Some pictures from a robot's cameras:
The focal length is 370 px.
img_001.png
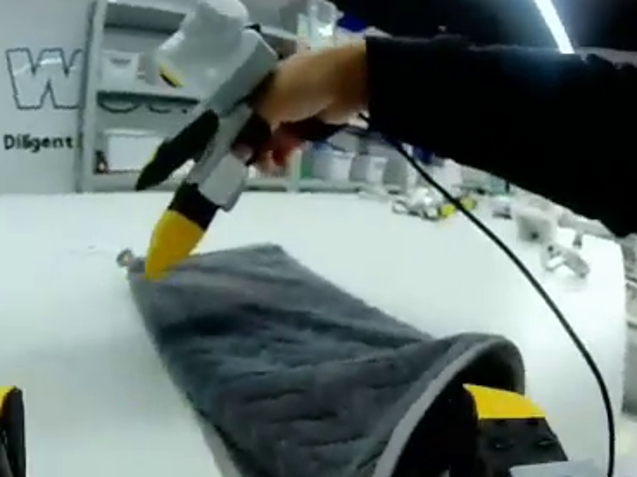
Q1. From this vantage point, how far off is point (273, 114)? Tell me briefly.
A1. Somewhere near 0.252m.

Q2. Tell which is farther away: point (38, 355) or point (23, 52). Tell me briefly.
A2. Probably point (23, 52).

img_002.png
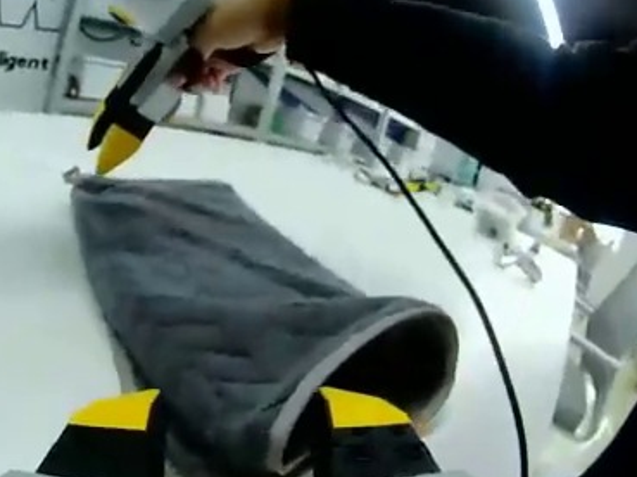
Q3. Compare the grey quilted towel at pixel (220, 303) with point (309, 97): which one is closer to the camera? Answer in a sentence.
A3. The grey quilted towel at pixel (220, 303) is closer to the camera.

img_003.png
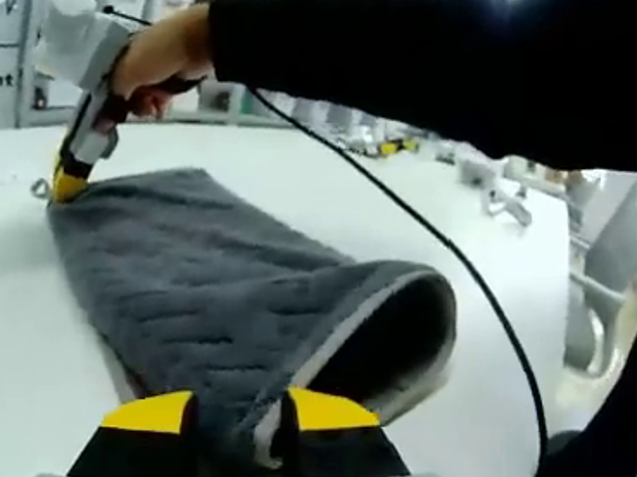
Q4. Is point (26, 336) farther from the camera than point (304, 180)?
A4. No

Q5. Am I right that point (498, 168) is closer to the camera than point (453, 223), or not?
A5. No

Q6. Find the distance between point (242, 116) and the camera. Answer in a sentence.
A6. The depth is 2.681m.

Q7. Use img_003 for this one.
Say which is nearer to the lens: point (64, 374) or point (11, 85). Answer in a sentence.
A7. Point (64, 374) is nearer.

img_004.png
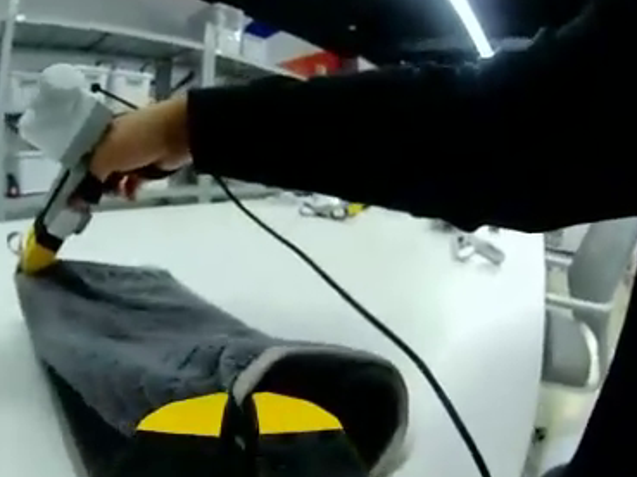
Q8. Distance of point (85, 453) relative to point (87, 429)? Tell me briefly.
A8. Just about 0.022m.

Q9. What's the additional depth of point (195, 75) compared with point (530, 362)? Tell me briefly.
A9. Around 2.565m deeper.

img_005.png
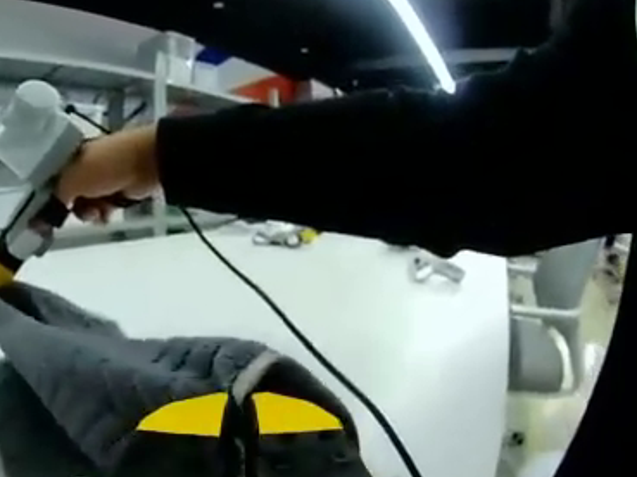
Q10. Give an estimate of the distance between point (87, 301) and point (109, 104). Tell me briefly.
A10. Close to 2.692m.

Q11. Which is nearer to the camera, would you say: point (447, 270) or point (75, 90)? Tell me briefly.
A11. Should be point (447, 270).

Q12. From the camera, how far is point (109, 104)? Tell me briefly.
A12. Approximately 2.523m.

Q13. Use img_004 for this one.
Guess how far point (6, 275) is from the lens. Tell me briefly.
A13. Roughly 0.394m.

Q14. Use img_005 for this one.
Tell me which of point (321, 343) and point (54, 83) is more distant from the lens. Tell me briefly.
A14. Looks like point (54, 83).

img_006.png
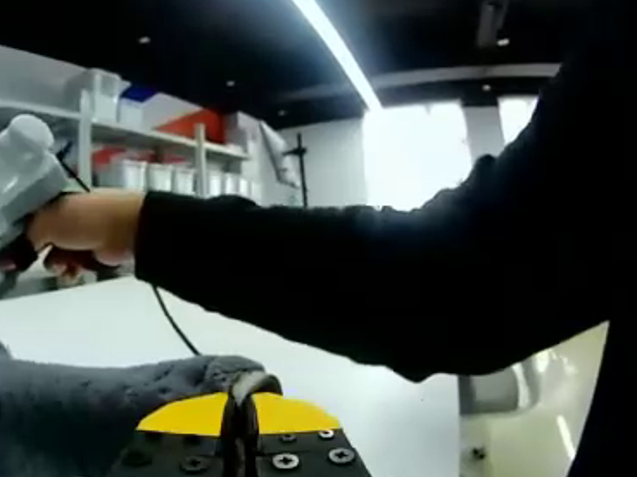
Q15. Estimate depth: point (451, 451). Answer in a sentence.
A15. It's about 0.273m away.

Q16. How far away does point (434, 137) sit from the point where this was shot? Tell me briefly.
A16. Roughly 5.356m.

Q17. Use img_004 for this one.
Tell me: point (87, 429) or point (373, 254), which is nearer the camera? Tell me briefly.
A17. point (87, 429)

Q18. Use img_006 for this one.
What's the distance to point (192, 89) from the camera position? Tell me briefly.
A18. Somewhere near 4.064m.

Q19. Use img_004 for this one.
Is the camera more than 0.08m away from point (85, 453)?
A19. Yes

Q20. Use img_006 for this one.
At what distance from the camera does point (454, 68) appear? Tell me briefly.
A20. Approximately 4.480m.

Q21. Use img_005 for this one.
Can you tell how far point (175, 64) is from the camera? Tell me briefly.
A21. Roughly 2.530m from the viewpoint.

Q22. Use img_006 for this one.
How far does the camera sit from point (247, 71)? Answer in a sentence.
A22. Point (247, 71) sits about 3.984m away.

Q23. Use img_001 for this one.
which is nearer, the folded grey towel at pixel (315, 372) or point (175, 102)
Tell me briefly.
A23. Closer: the folded grey towel at pixel (315, 372)

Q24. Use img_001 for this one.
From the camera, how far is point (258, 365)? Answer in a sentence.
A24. Point (258, 365) sits about 0.210m away.

